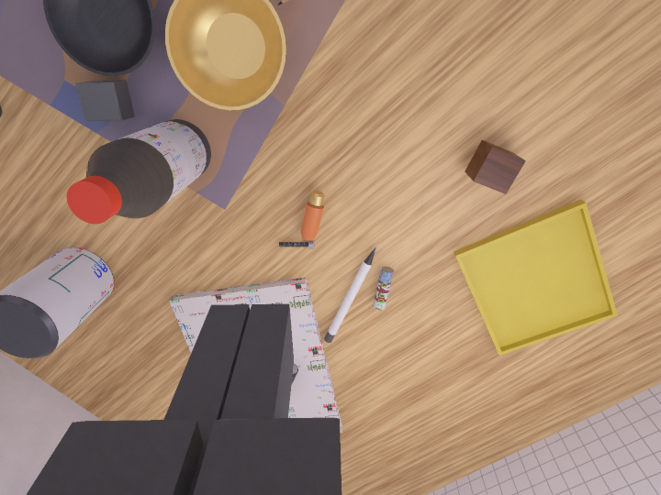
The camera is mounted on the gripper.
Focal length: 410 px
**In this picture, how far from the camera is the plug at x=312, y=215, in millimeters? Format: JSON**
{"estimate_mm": 420}

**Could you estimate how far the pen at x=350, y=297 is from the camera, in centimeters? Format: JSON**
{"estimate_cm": 47}

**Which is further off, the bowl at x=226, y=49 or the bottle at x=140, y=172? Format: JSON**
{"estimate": "bowl"}

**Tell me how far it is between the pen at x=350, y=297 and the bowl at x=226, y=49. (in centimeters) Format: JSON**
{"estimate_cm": 28}

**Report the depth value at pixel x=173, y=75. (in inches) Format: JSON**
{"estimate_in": 15}

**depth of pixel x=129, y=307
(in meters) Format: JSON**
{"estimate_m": 0.51}

